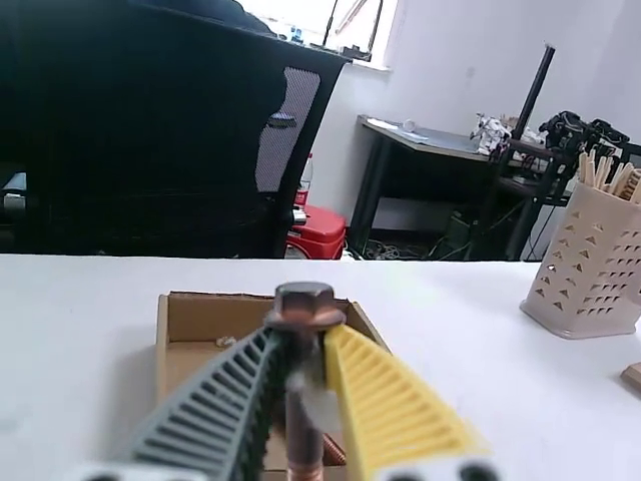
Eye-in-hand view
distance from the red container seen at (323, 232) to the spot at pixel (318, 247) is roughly 5cm
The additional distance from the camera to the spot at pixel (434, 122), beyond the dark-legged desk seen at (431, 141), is 42cm.
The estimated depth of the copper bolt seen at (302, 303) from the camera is 12cm.
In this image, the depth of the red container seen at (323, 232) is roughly 163cm.
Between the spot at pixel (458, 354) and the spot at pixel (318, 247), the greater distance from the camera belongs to the spot at pixel (318, 247).
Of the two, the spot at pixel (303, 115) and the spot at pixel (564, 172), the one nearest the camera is the spot at pixel (303, 115).
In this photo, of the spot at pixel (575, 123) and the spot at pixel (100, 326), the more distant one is the spot at pixel (575, 123).
